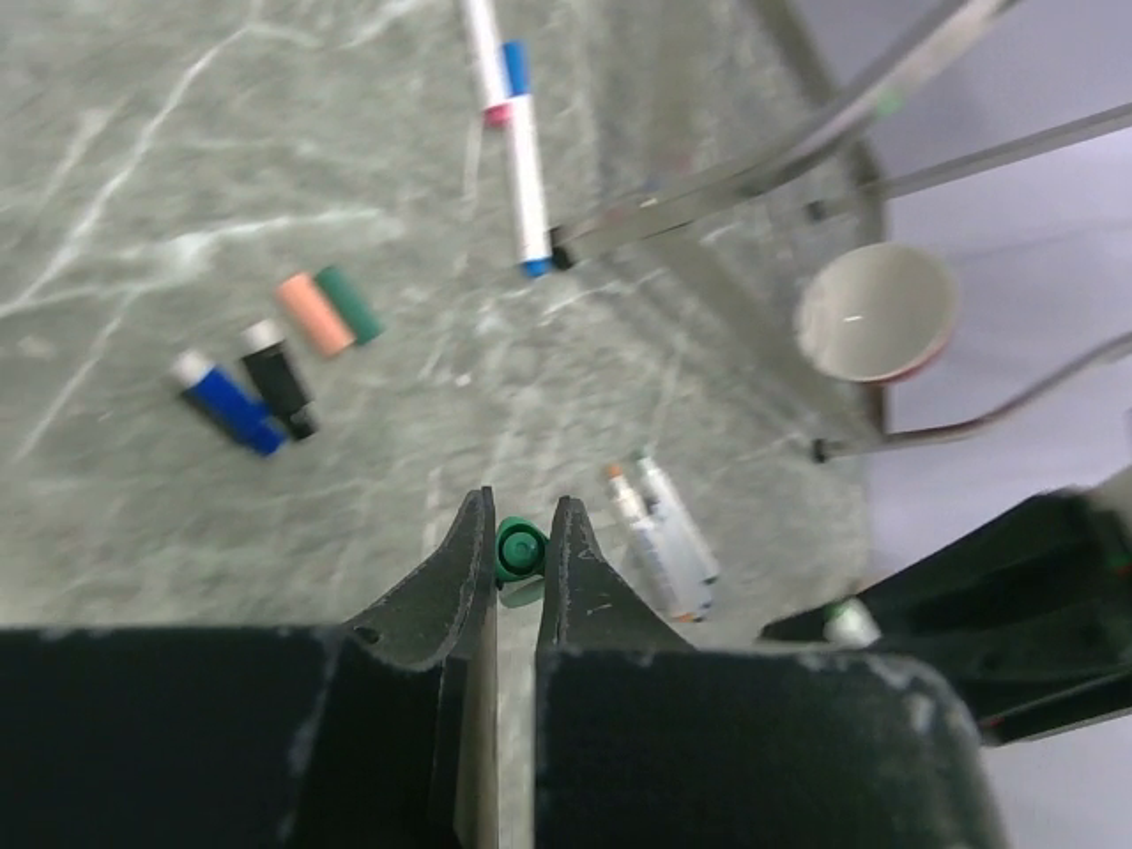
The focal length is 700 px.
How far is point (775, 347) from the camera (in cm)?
43.9
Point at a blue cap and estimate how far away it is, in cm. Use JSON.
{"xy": [513, 48], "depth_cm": 35.2}
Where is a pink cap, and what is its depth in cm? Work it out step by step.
Position in the image: (301, 296)
Opposite edges: (289, 280), (342, 350)
Span in pixels = √((342 - 289)² + (350 - 280)²) = 88 px
Physical span ≈ 3.0 cm
Depth = focal length · physical span / span in pixels = 700 · 3.0 / 88 = 23.9 cm
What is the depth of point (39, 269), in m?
0.19
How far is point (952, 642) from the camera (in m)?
0.25
